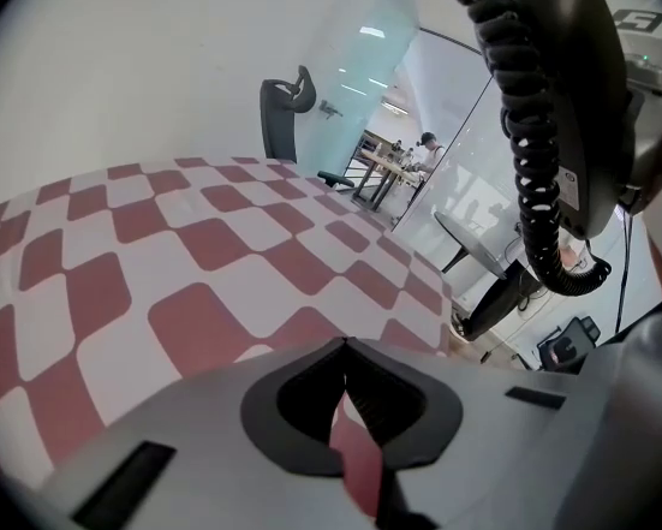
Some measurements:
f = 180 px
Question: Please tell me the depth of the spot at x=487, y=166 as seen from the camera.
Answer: Approx. 4.0 feet.

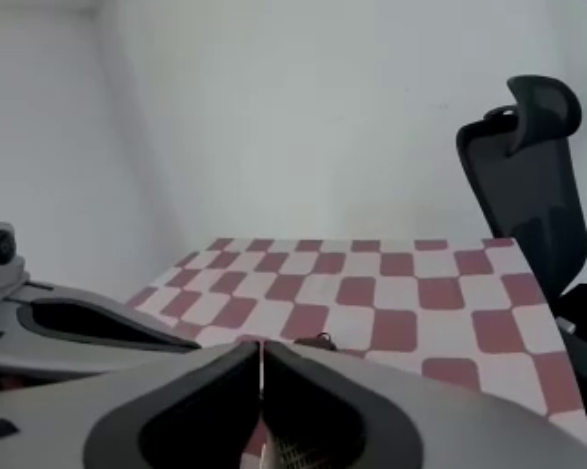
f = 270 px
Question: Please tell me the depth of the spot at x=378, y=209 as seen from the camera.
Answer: Approx. 3.8 feet.

